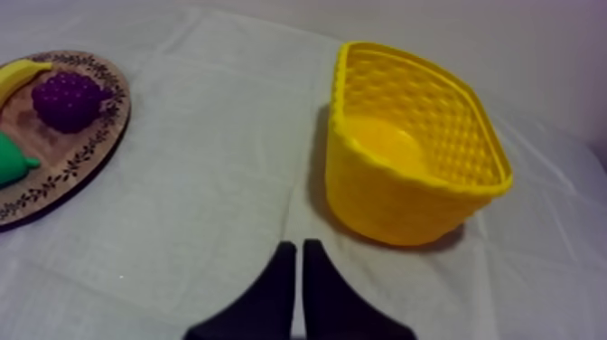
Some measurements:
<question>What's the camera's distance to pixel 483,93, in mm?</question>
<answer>Approx. 626 millimetres.</answer>
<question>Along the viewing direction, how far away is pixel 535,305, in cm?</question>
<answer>Approx. 32.1 centimetres.</answer>
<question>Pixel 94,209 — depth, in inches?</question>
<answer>Approx. 10.6 inches.</answer>
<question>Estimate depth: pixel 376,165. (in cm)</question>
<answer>Approx. 24.9 centimetres.</answer>
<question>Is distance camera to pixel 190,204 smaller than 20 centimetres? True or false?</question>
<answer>False.</answer>
